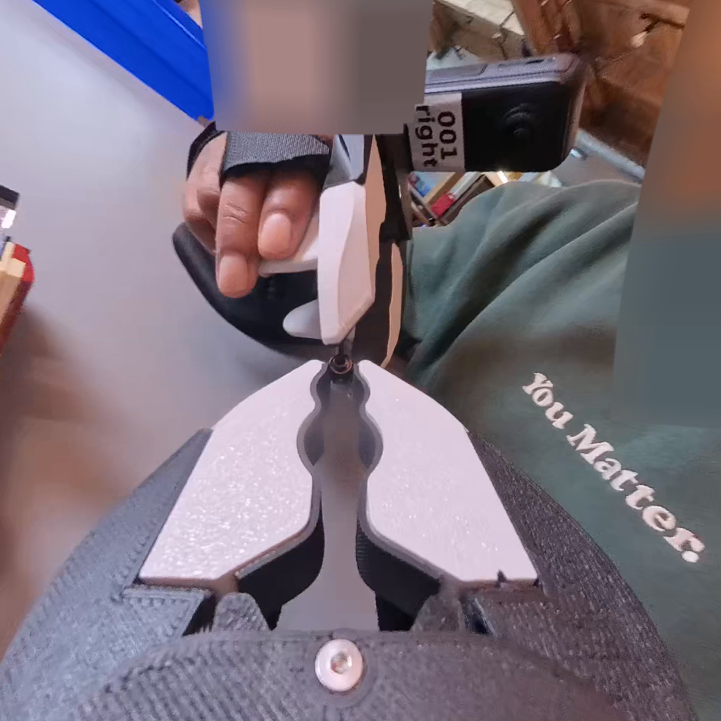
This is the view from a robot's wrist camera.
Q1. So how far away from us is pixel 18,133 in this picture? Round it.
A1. 27 centimeters

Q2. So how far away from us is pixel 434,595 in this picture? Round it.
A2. 6 centimeters

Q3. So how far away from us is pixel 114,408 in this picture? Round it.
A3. 18 centimeters

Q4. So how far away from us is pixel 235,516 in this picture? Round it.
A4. 7 centimeters

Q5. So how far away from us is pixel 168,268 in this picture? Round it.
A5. 28 centimeters

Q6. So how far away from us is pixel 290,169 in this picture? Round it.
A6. 16 centimeters

